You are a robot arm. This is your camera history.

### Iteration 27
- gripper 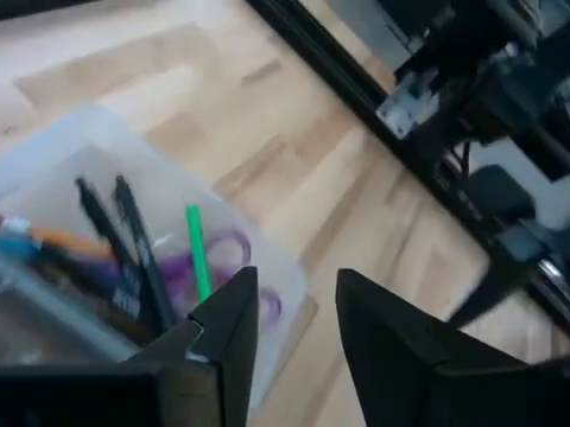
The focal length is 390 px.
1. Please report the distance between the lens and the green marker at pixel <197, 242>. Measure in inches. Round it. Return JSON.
{"estimate_in": 11}
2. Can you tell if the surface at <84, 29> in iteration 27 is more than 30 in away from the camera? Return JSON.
{"estimate": false}
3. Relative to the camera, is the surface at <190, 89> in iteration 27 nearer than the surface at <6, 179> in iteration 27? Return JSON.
{"estimate": false}

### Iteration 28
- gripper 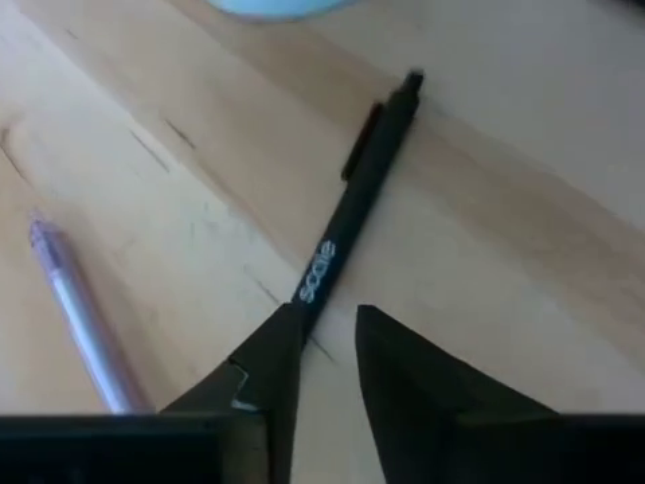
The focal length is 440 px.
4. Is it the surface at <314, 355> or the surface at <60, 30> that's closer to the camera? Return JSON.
{"estimate": "surface at <314, 355>"}
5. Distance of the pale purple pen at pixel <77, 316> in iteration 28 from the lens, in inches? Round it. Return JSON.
{"estimate_in": 5}
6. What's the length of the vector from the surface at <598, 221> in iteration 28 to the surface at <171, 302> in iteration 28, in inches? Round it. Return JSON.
{"estimate_in": 5}
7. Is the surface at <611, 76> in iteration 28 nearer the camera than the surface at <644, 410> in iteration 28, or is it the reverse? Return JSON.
{"estimate": "surface at <644, 410> in iteration 28"}
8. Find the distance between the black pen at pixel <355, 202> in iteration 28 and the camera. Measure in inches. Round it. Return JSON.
{"estimate_in": 5}
